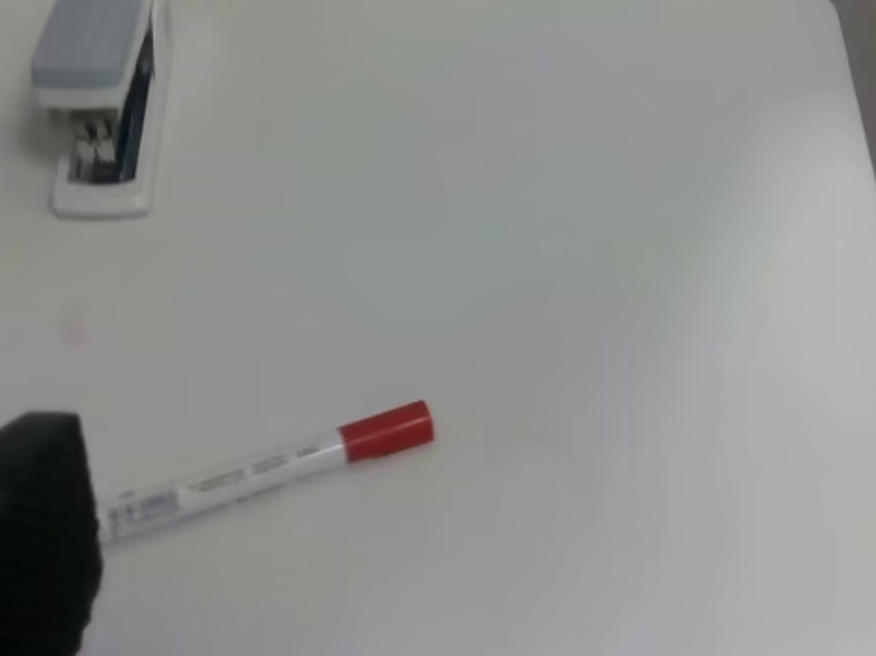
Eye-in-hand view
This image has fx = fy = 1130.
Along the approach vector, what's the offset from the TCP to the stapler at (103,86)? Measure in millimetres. 397 millimetres.
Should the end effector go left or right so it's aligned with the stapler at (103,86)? Left.
